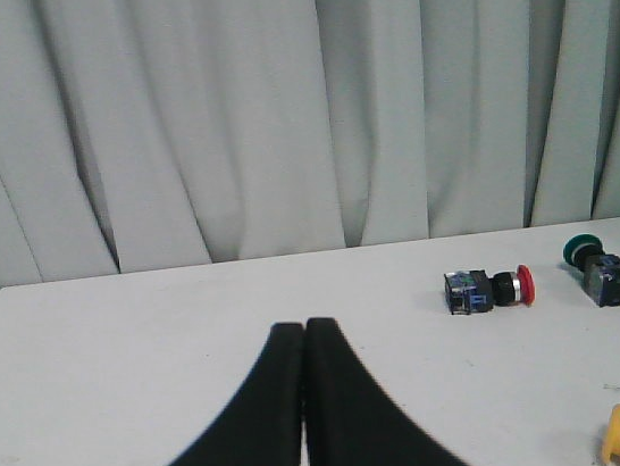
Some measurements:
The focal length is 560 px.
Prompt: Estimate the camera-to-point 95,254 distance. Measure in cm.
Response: 63.4 cm

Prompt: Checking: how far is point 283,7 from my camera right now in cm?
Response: 52.8 cm

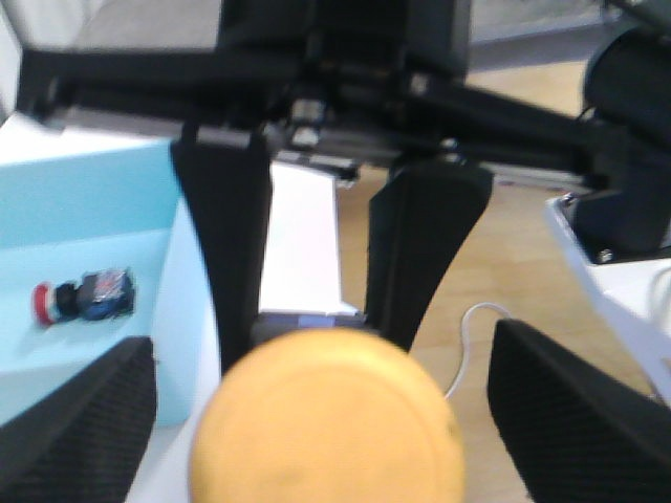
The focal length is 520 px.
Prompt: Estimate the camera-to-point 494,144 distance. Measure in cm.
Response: 15.1 cm

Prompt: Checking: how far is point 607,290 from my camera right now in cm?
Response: 37.8 cm

